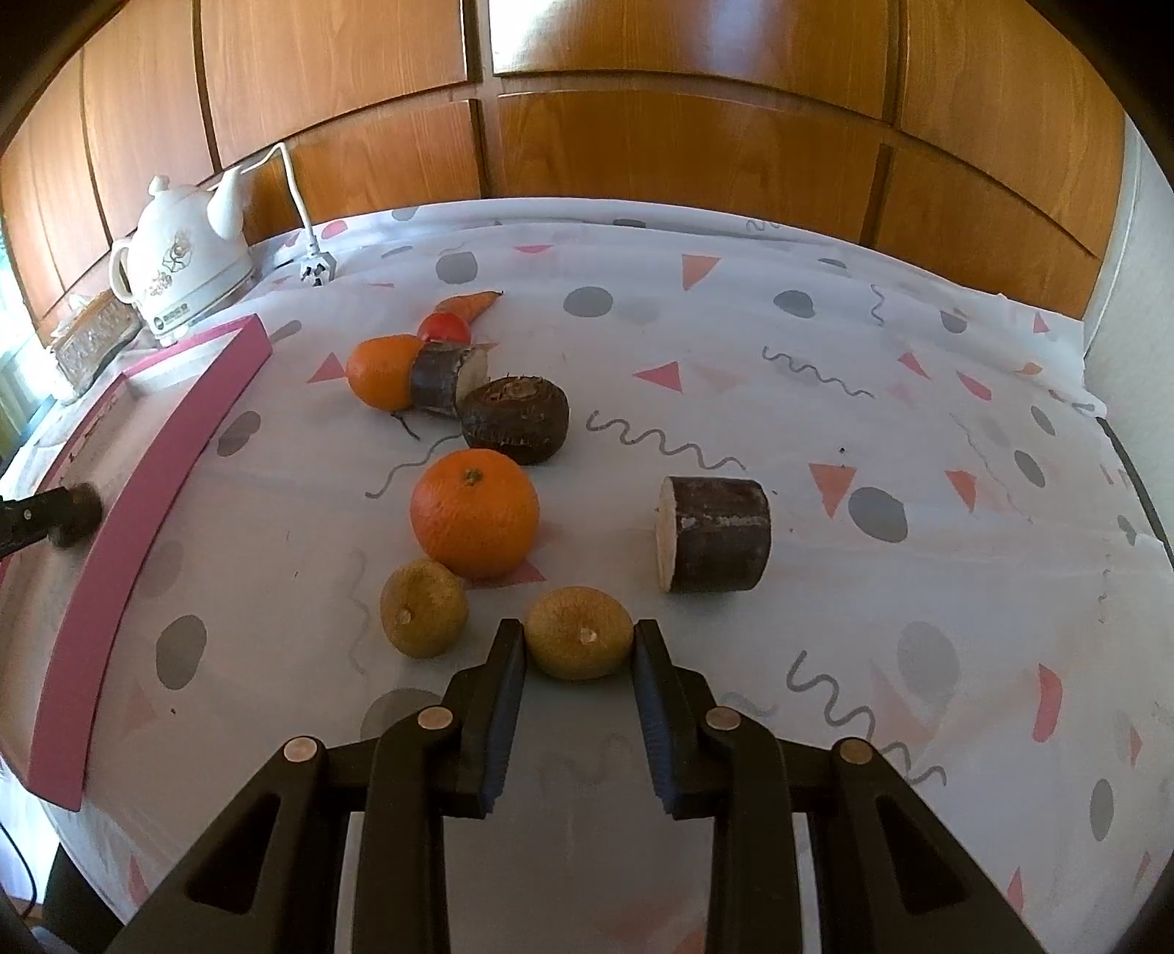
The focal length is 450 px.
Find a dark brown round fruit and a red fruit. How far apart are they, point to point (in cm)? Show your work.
Dark brown round fruit: pixel (519, 419), depth ≈ 16.3 cm
Red fruit: pixel (442, 326), depth ≈ 21.0 cm
Offset across the image ≈ 7.7 cm
Depth offset = 21.0 - 16.3 = 4.7 cm
Total distance = √(offset across the image² + depth offset²) = √(7.7² + 4.7²) = 9.0 cm
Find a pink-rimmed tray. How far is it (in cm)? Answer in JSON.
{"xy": [213, 369], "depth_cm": 18.2}
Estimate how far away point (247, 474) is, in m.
0.169
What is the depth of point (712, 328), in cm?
24.1
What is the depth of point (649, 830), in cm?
9.1
